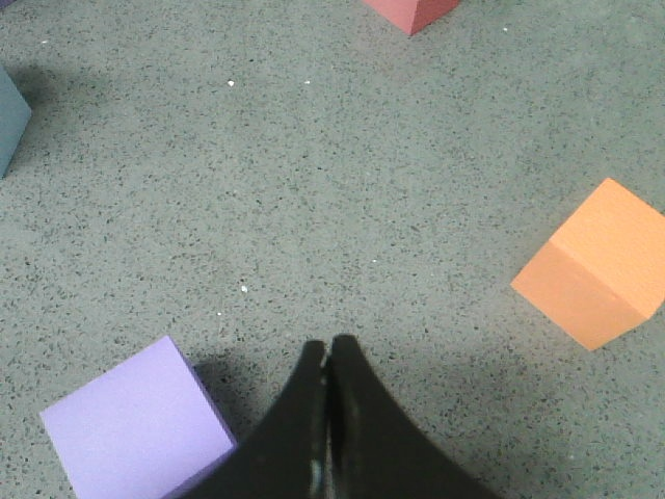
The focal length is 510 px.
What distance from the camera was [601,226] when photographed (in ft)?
0.901

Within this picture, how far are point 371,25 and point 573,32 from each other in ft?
0.562

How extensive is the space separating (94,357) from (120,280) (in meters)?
0.047

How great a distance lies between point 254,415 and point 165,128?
210mm

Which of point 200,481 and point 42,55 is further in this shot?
point 42,55

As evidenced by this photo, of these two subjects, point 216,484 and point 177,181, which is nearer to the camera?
point 216,484

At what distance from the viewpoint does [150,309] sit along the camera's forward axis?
30.5cm

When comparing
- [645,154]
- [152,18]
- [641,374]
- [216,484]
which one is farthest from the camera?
[152,18]

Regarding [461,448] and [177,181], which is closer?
[461,448]

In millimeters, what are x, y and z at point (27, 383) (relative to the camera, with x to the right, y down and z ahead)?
(-165, 80, 283)

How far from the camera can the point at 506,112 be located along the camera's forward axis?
39.1cm

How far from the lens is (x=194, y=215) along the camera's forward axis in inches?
13.22

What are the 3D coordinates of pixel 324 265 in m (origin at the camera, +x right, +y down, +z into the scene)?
(-0.003, 0.018, 0.324)

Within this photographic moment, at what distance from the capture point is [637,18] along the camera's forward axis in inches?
17.74

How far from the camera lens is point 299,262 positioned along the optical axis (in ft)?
1.063

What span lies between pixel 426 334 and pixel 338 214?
97mm

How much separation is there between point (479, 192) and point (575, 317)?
0.105 metres

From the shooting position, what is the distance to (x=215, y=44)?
40.9cm

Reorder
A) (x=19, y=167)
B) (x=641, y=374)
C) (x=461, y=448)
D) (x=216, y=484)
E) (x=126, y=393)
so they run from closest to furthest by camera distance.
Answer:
(x=216, y=484)
(x=126, y=393)
(x=461, y=448)
(x=641, y=374)
(x=19, y=167)

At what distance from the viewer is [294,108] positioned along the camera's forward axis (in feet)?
1.254

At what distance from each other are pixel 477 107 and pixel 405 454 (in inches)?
14.24

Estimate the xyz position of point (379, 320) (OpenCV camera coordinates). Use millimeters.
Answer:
(31, 50, 309)

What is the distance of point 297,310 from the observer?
309mm
